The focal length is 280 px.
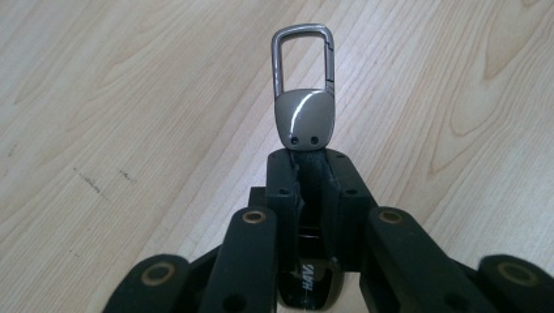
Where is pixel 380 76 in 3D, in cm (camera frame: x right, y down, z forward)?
(6.9, -5.3, 18.7)

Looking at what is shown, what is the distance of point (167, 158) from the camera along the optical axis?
19.8cm

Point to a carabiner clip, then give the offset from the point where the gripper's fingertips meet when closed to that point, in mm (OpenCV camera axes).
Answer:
(303,98), offset (0, -29, -7)

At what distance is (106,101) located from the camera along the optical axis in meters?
0.21

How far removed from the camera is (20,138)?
21.7cm

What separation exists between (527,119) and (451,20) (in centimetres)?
7.9

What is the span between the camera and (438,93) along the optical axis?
0.18 metres

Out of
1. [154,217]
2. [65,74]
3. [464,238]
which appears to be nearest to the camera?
[464,238]

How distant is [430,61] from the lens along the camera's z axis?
0.18 metres

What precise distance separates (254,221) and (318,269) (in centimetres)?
4.3

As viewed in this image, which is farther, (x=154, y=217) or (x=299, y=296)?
(x=154, y=217)

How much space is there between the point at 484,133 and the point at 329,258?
14.7 cm

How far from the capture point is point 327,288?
0.10 meters

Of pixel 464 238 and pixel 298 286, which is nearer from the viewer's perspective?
pixel 298 286

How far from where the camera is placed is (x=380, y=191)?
175 mm

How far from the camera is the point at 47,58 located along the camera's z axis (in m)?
0.23

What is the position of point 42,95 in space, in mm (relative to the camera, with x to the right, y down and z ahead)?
(-185, -48, 221)

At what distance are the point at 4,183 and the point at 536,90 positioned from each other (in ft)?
1.22
